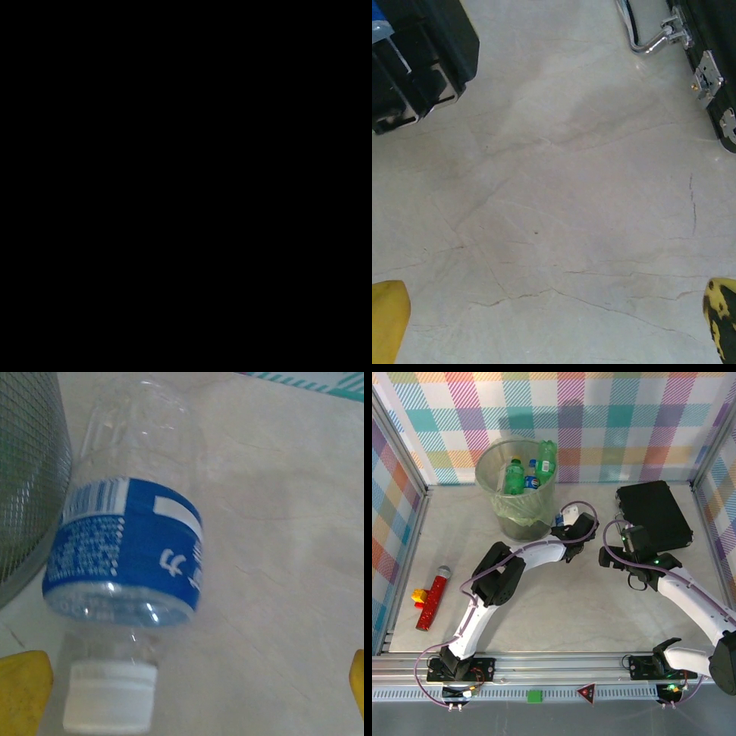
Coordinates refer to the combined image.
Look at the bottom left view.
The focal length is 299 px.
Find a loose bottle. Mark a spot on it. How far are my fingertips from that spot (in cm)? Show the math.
Where the fingertips would meet: at (200, 667), depth ≈ 9.3 cm
Loose bottle: at (123, 550), depth ≈ 10.1 cm
Ahead = object depth − fingertip depth = 10.1 − 9.3 = 0.8 cm
Right of the fingertips ≈ -2.6 cm
Down from the fingertips ≈ -3.7 cm
Total distance = √(ahead² + right² + down²) = √(0.8² + (-2.6)² + (-3.7)²) = 4.6 cm
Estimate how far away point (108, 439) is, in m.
0.13
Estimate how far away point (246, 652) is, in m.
0.15
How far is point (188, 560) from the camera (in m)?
0.11
